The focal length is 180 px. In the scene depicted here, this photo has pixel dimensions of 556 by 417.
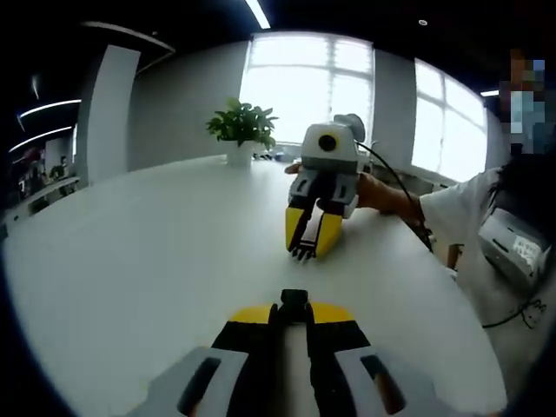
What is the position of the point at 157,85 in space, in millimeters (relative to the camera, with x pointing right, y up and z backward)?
(-2156, 2235, -1884)

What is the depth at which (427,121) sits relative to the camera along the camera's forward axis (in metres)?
1.685

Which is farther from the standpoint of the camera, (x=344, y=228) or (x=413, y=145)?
(x=413, y=145)

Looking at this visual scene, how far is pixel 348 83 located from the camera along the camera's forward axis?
1.805 meters

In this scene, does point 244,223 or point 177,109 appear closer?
point 244,223

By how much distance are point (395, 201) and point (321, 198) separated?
7.98 inches

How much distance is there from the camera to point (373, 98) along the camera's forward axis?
1765mm

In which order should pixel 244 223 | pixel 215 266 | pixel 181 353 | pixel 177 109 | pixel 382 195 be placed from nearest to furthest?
pixel 181 353, pixel 215 266, pixel 244 223, pixel 382 195, pixel 177 109

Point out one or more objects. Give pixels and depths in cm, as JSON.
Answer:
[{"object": "white desk", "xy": [130, 261], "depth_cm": 14.8}, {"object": "buckle", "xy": [294, 300], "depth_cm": 12.2}]

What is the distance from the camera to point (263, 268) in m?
0.178

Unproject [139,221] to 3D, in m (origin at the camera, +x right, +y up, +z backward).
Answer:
(-0.242, -0.005, -0.233)

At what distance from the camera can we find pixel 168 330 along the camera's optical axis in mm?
93

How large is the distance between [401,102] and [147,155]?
13.074ft

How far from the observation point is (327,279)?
16.8 centimetres

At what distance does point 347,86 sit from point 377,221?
2358 millimetres

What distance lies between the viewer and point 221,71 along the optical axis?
5.920 feet

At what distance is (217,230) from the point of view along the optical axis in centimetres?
24.0

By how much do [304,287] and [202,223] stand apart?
180 mm
